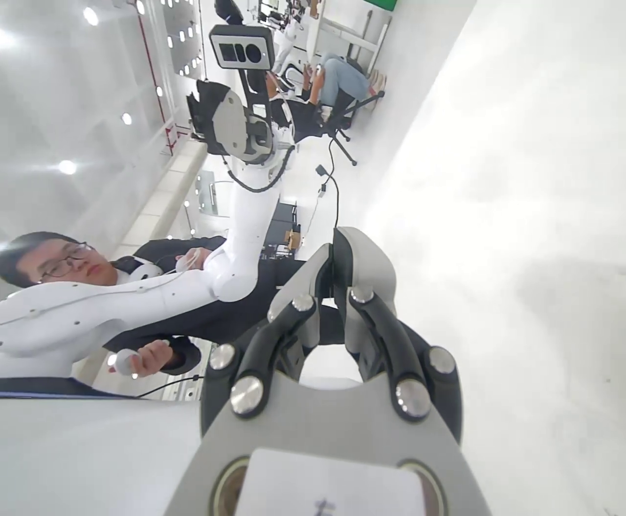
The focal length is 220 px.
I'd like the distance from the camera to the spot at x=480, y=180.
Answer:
26cm
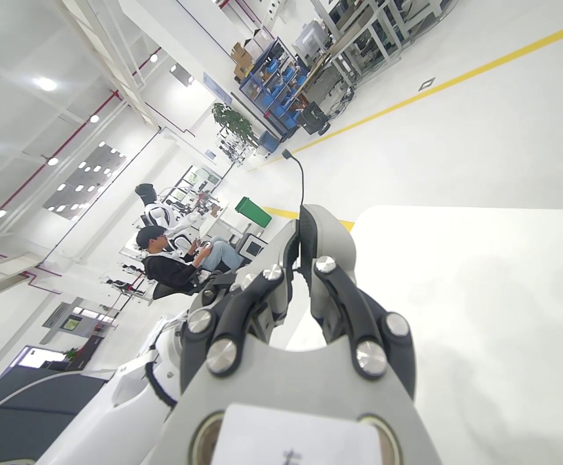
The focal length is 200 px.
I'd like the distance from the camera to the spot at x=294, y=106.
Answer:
444cm
